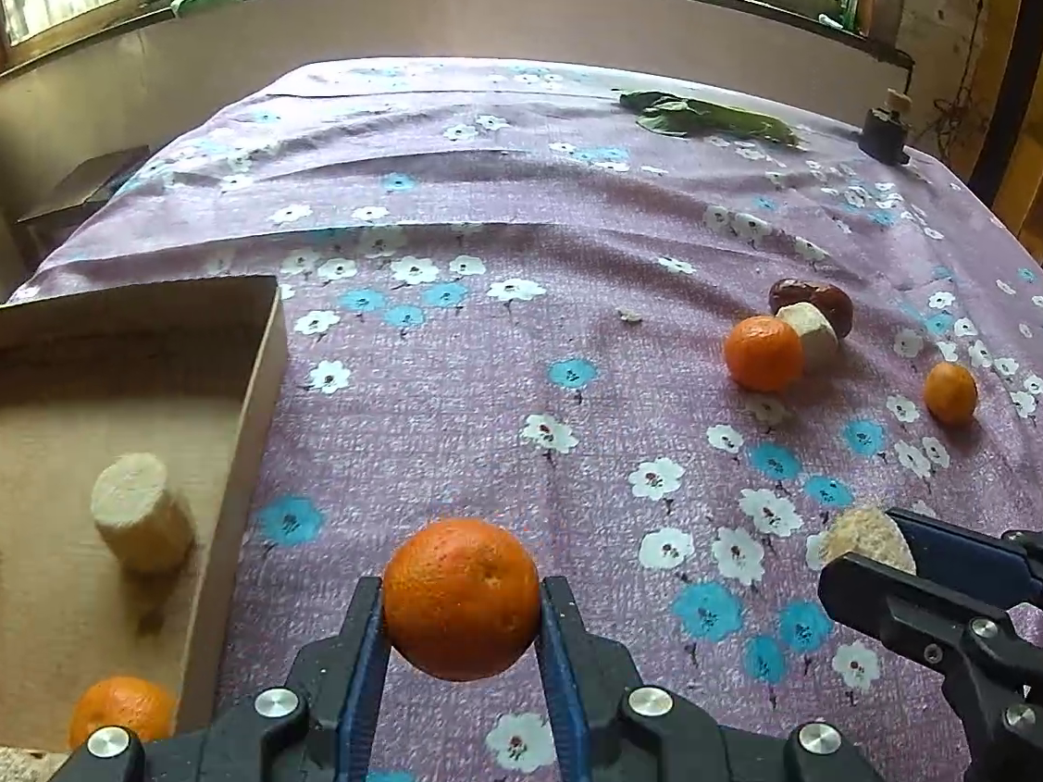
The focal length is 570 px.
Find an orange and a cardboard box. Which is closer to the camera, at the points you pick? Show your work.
Orange: pixel (462, 595), depth ≈ 10.4 cm
Cardboard box: pixel (35, 394), depth ≈ 22.7 cm
Depths: 10.4 < 22.7
Closer to the camera: orange
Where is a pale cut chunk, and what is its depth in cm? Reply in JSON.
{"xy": [142, 520], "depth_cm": 15.5}
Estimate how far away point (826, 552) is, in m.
0.13
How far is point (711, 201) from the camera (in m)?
0.33
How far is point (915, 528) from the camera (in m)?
0.13
